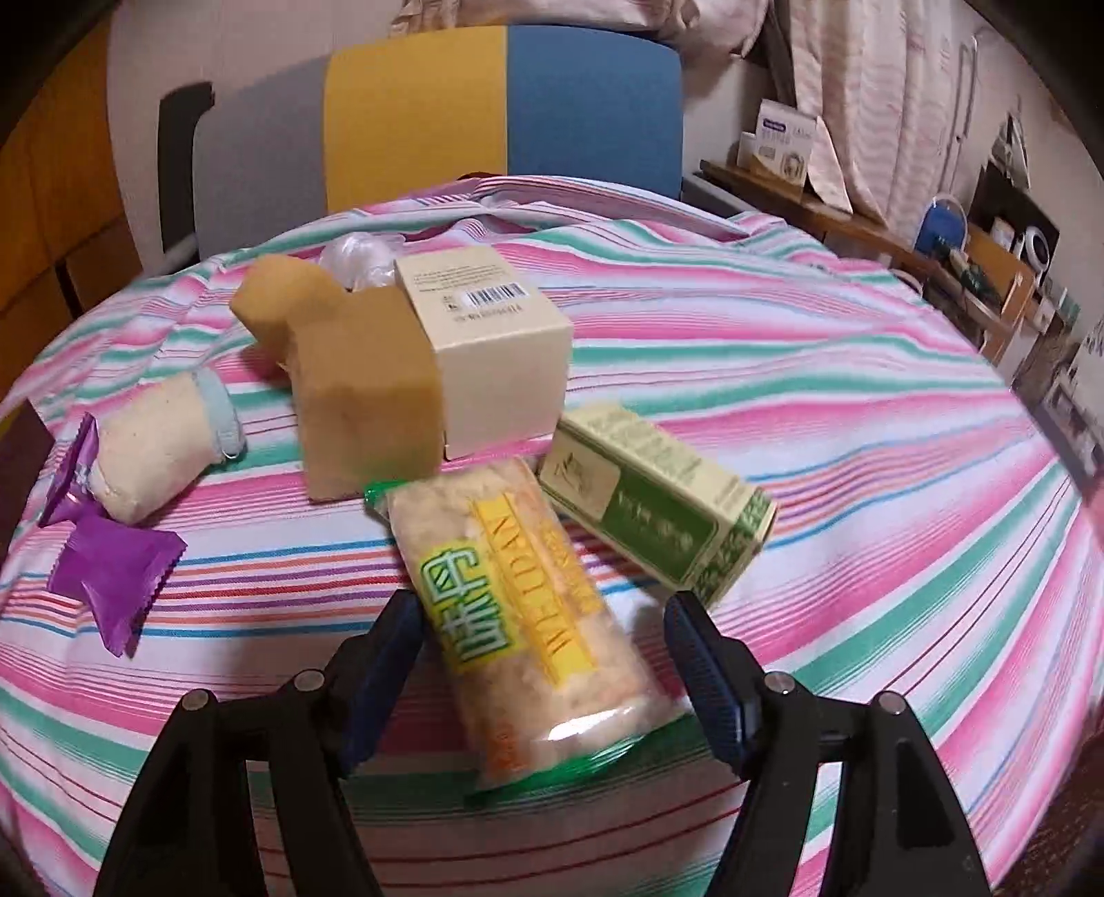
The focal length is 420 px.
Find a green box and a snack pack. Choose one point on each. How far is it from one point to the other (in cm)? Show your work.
Green box: pixel (655, 510), depth ≈ 11.7 cm
Snack pack: pixel (524, 615), depth ≈ 10.2 cm
Difference in the image plane ≈ 4.4 cm
Depth difference = 11.7 - 10.2 = 1.5 cm
Distance = sqrt(difference in the image plane^2 + depth difference^2) = sqrt(4.4^2 + 1.5^2) = 4.6 cm
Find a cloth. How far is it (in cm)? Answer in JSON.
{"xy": [862, 442], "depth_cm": 18.0}
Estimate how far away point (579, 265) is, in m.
0.278
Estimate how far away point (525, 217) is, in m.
0.338
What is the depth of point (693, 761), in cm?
9.3
